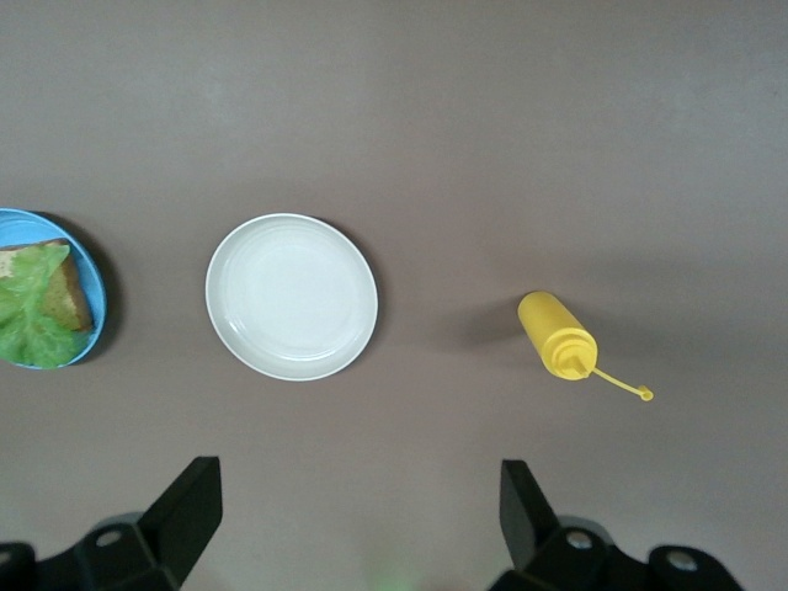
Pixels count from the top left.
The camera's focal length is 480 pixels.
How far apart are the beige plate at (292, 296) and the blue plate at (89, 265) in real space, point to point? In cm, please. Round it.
24
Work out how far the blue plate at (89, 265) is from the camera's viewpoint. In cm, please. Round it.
56
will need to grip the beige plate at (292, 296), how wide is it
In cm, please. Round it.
20
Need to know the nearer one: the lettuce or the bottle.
bottle
